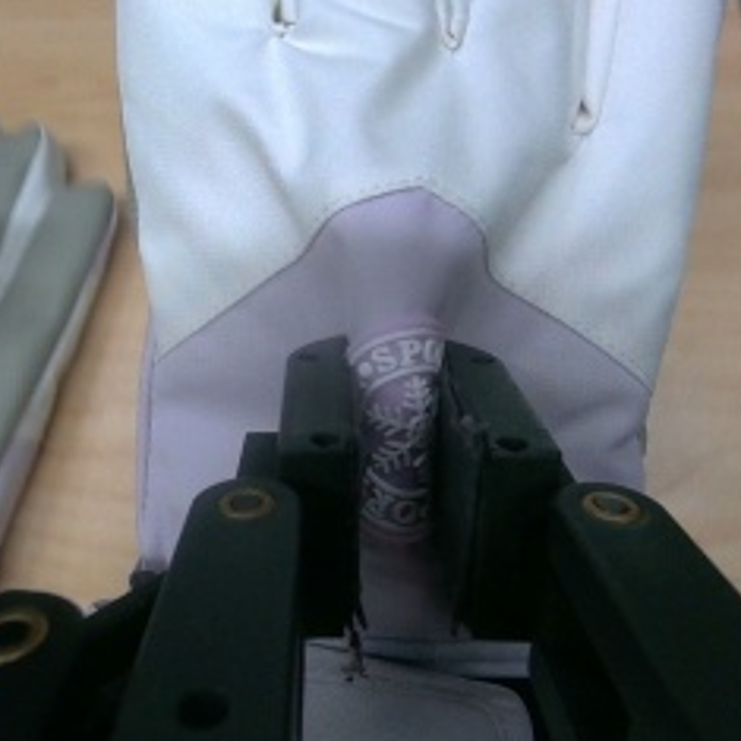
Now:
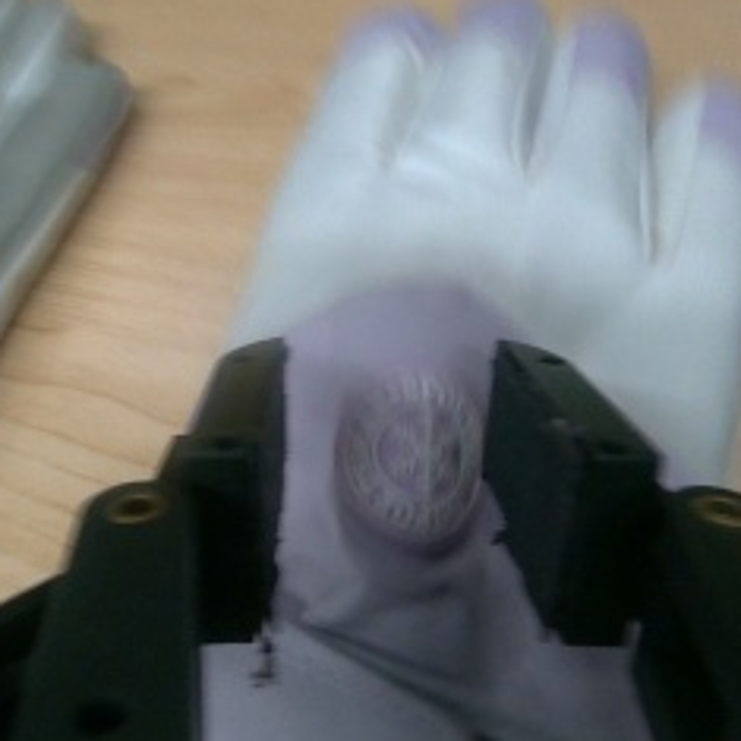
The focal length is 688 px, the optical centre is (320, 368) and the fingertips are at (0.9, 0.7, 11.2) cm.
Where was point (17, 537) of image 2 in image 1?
[96, 583]
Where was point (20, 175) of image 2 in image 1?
[48, 287]
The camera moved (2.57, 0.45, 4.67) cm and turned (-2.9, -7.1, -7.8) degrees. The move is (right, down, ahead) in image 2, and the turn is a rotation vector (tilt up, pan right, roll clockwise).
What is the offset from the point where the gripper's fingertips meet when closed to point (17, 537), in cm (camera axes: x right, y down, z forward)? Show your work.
Match in image 1: (96, 583)
Lens distortion: small
With the camera's turn undone = (96, 583) rotated by (2.9, 7.1, 7.8) degrees = (166, 514)
Disparity in x = 166 - 17 = 149 px
Pixels from centre = 166 - 320 = -154 px
Depth = (focal length × move right - pixels from centre × move ahead) / disparity = (688 × 2.57 - (-154) × 4.67) / 149 = (1768.16 - (-719.18)) / 149 = 2487.34 / 149 = 16.7 cm
Right of the camera = (x - centre x) × depth / focal length = (17 - 320) × 16.7 / 688 = -7.4 cm
Down from the camera = (y - centre y) × depth / focal length = (537 - 368) × 16.7 / 688 = 4.1 cm
Offset = (right, down, depth) - fingertips = (-7.4, 4.1, 16.7) - (0.9, 0.7, 11.2) = (-8.3, 3.4, 5.5) cm
Would closing now pinch that exact spot? no
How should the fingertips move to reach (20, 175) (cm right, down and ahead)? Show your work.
Match in image 1: (48, 287)
Lens distortion: small
With the camera's turn undone = (48, 287) rotated by (2.9, 7.1, 7.8) degrees = (156, 226)
Disparity in x = 156 - 20 = 136 px
Pixels from centre = 156 - 320 = -164 px
Depth = (focal length × move right - pixels from centre × move ahead) / disparity = (688 × 2.57 - (-164) × 4.67) / 136 = (1768.16 - (-765.88)) / 136 = 2534.04 / 136 = 18.6 cm
Right of the camera = (x - centre x) × depth / focal length = (20 - 320) × 18.6 / 688 = -8.1 cm
Down from the camera = (y - centre y) × depth / focal length = (175 - 368) × 18.6 / 688 = -5.2 cm
Offset = (right, down, depth) - fingertips = (-8.1, -5.2, 18.6) - (0.9, 0.7, 11.2) = (-9.0, -5.9, 7.4) cm
Would closing now pinch that exact spot? no
